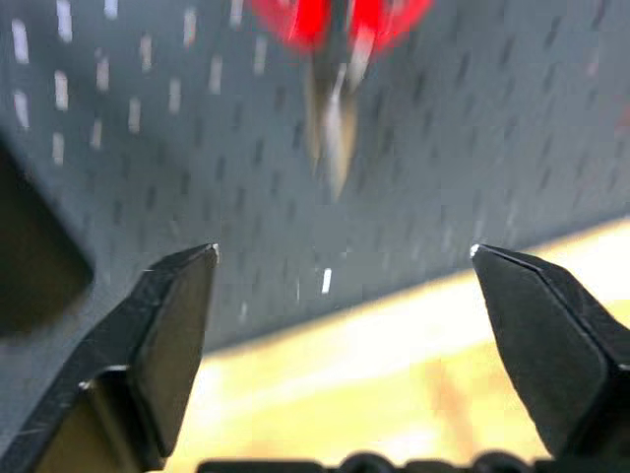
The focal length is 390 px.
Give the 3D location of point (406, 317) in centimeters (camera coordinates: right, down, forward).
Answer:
(7.4, 6.3, 30.9)

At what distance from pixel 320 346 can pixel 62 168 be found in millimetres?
223

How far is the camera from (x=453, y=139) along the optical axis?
0.754 feet

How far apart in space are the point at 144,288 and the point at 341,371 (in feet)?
0.82

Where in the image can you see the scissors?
(336, 90)

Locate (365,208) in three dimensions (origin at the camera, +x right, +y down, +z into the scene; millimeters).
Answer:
(35, -20, 258)

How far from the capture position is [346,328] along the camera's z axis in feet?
1.06

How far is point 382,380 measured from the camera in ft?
0.93

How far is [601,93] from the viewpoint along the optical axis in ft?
0.72

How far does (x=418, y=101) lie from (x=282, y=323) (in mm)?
208

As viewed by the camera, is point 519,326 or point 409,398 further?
point 409,398

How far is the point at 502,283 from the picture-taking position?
0.09 meters

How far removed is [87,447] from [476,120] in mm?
232

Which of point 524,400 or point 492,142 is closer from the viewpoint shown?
point 524,400

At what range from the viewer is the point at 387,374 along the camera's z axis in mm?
284

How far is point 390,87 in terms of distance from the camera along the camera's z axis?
205 millimetres

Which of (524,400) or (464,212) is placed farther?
(464,212)

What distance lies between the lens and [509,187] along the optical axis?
10.12 inches
